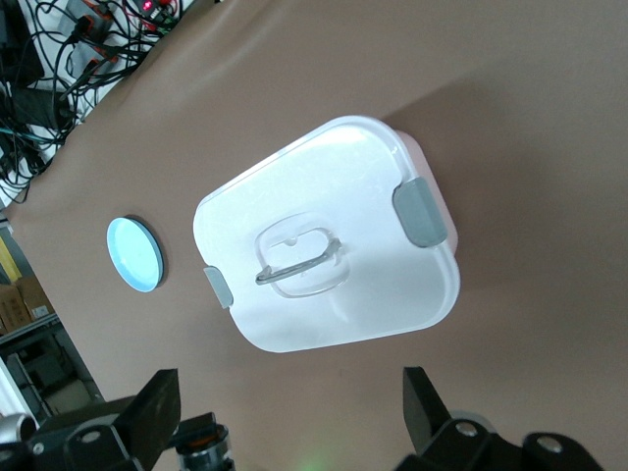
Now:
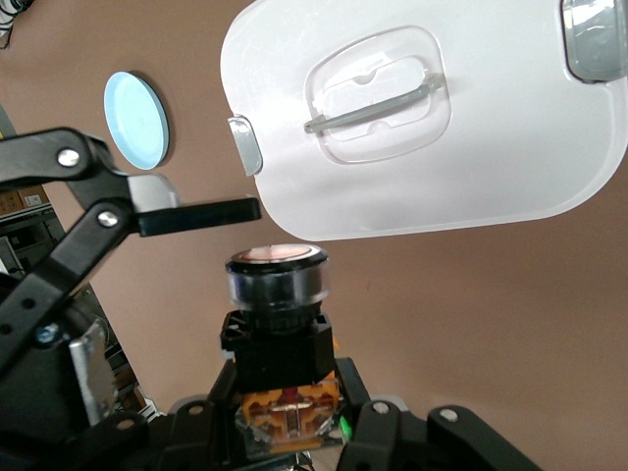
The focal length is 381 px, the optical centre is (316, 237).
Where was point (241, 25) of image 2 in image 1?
[204, 208]
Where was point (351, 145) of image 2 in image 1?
[292, 285]
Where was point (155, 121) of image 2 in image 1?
[150, 253]
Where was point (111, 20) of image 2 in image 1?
[110, 179]
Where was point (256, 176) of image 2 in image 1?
[230, 307]
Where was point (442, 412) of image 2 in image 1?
on the gripper
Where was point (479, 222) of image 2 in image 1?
[385, 334]
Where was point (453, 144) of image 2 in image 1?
[356, 284]
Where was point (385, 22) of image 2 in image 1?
[296, 209]
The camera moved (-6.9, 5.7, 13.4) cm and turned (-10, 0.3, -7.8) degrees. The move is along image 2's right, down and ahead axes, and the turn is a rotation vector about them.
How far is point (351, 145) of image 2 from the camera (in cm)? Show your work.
Same point in image 1: (292, 285)
Lens distortion: small
With the camera's turn undone = (292, 285) rotated by (10, -0.3, 7.8) degrees = (288, 215)
Shift in y = 215 − 145 = 70 px
Pixels from centre = 215 − 237 = -22 px
Depth = (focal length × move down − pixels from centre × move ahead) ÷ shift = (381 × 5.7 − (-22) × 13.4) ÷ 70 = (2171.7 − (-294.8)) ÷ 70 = 2466.5 ÷ 70 = 35.2 cm
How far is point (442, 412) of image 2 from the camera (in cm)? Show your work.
Same point in image 1: it moves with the camera, so can't triangulate
Estimated depth ≈ 10.8 cm
